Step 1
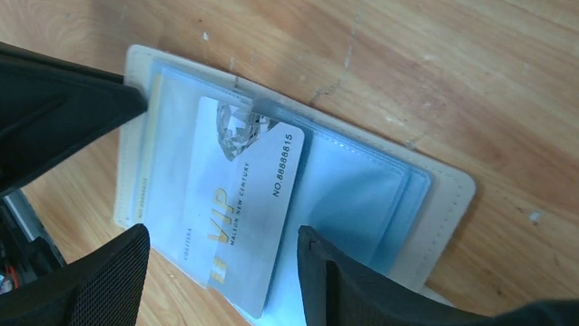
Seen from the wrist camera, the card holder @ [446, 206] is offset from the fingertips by 7.2 centimetres right.
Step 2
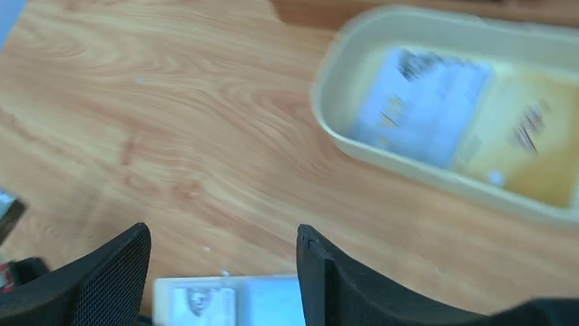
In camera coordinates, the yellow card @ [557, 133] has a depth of 23.5 centimetres.
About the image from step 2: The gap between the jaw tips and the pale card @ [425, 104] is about 19.9 centimetres.
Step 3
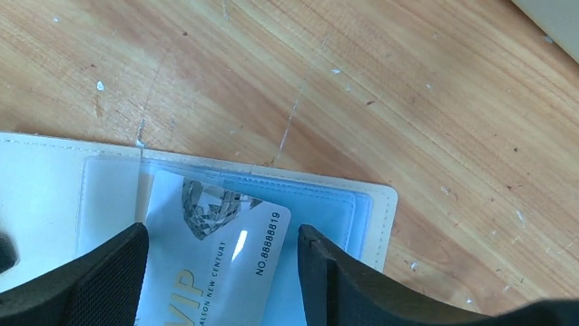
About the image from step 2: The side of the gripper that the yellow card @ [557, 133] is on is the right.
